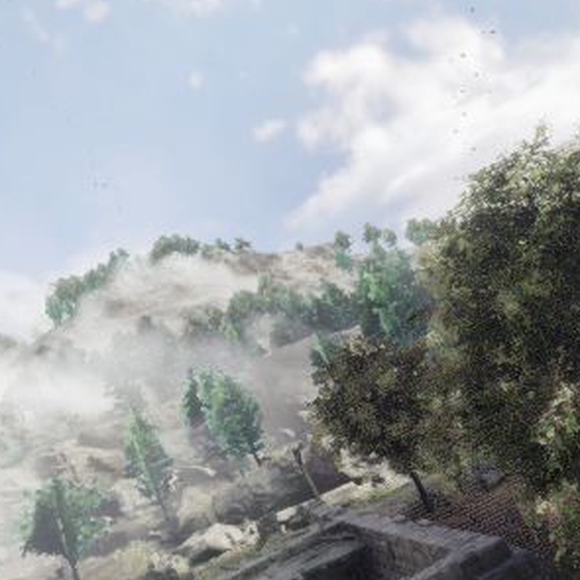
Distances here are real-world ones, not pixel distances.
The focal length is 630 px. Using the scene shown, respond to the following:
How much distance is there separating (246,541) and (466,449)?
36766 millimetres

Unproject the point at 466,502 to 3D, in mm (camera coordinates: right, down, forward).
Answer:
(6892, 8649, 27405)

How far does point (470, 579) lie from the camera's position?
12844mm

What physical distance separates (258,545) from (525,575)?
97.5ft

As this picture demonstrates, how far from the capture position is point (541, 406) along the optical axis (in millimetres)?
9626

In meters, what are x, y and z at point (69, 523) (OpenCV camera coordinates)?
(-16.04, 16.79, 44.17)

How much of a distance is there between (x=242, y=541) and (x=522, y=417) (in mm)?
38931

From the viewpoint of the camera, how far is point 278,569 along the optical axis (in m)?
20.6

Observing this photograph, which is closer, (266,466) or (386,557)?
(386,557)

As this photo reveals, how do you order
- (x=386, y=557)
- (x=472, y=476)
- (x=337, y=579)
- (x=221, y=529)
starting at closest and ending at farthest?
(x=386, y=557)
(x=337, y=579)
(x=472, y=476)
(x=221, y=529)

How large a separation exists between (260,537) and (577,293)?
3388 cm

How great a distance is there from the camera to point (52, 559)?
60.4 metres

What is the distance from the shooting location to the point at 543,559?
66.3 ft

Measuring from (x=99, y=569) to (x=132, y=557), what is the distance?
301cm

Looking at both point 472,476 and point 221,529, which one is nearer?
point 472,476

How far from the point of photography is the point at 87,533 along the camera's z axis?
47222 millimetres

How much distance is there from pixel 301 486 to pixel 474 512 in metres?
24.0

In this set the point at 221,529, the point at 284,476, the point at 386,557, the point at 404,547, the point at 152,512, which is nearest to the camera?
the point at 404,547

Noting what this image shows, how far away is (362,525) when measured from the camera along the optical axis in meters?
19.9

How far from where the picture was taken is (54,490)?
156 feet

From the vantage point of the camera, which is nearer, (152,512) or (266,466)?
(266,466)

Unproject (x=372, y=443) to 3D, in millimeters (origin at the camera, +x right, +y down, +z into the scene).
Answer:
(3047, 6181, 26400)

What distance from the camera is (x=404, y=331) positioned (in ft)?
194
